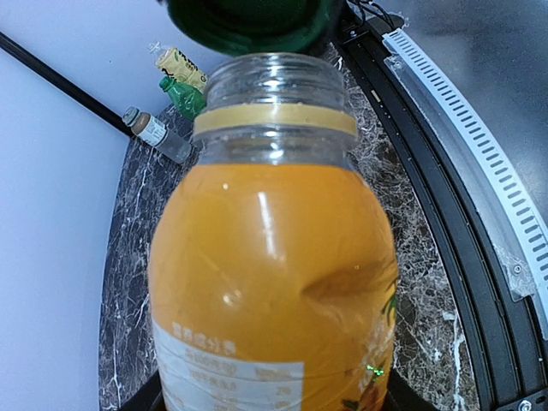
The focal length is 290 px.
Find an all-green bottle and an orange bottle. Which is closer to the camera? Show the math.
All-green bottle: at (187, 98), depth ≈ 56.5 cm
Orange bottle: at (272, 269), depth ≈ 4.9 cm
Compare the depths: 4.9 < 56.5
Closer: orange bottle
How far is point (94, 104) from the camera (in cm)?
84.9
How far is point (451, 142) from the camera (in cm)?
31.1
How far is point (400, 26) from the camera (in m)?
0.44
